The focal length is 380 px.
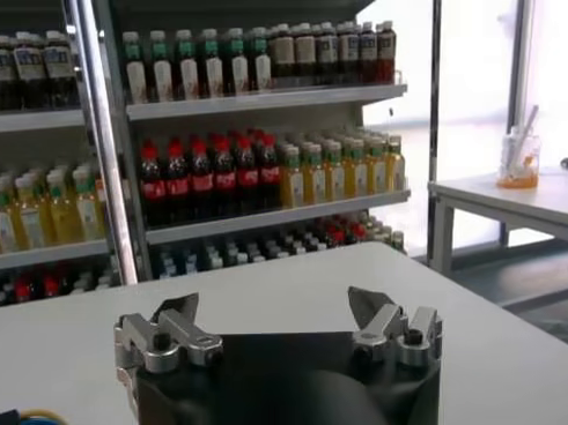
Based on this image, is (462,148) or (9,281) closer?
(9,281)

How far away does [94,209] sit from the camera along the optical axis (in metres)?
1.05

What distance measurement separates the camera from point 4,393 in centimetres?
37.4

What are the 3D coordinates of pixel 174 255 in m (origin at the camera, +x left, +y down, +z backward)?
(0.385, 0.151, -1.321)

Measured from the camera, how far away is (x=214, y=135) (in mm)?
1270

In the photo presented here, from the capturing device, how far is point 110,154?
92.3 cm

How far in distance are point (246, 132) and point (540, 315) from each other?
1376 millimetres

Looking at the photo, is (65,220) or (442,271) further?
(442,271)

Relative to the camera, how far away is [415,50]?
70.95 inches

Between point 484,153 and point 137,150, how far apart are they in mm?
1895

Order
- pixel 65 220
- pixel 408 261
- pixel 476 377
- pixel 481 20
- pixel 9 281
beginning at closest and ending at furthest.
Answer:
pixel 476 377, pixel 408 261, pixel 65 220, pixel 9 281, pixel 481 20

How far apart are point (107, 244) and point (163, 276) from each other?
0.19m

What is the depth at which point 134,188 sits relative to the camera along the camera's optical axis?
3.445 feet

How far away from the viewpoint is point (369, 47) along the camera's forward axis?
1238 millimetres

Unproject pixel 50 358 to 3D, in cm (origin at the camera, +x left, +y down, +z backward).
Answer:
(27.0, 16.9, -42.5)

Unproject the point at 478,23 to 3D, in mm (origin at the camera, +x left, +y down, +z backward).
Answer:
(-981, -957, -1987)

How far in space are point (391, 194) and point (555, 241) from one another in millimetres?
1839

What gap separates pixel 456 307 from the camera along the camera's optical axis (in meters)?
0.49

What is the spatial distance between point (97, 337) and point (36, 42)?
90.7cm

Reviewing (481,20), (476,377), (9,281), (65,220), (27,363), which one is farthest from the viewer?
(481,20)

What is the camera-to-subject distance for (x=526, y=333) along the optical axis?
0.43 m

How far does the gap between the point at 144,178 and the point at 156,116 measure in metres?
0.18

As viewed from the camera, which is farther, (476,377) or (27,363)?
(27,363)
